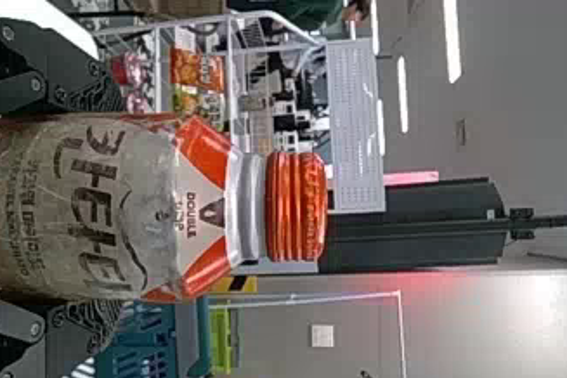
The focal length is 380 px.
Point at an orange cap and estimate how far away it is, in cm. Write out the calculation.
Pixel: (293, 170)
Endpoints: (296, 155), (296, 259)
Span in pixels = 259 - 155 = 104 px
Physical span ≈ 3.6 cm
Depth = focal length × physical span / span in pixels = 380 × 3.6 / 104 = 13.2 cm
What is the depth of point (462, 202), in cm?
143.6
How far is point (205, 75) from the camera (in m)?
1.530
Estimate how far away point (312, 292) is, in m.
2.206
